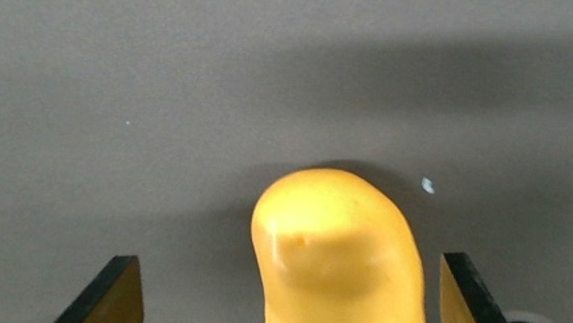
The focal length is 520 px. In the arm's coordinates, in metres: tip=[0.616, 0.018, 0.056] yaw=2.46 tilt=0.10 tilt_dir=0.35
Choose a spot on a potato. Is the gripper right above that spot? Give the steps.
Potato: pixel (338, 287)
Where the gripper would land: (297, 267)
Gap right in the image: about 0.013 m
Gap up in the image: about -0.007 m
Image right, in the arm's axes = (cos(yaw), sin(yaw)) = (cos(2.46), sin(2.46)) = (-0.777, 0.630)
Image up, in the arm's axes = (-sin(yaw), cos(yaw)) = (-0.630, -0.777)
Move = gap right * image right + gap up * image up = 0.013 * (-0.777, 0.630) + (-0.007) * (-0.630, -0.777) = (-0.006, 0.014) m
Target = tip + move = (0.616, 0.018) + (-0.006, 0.014) = (0.610, 0.032) m
Distance to move = sqrt((-0.006)^2 + 0.014^2) = 0.015 m
Lined up (within 0.02 m)? 0.015 < 0.02, so yes
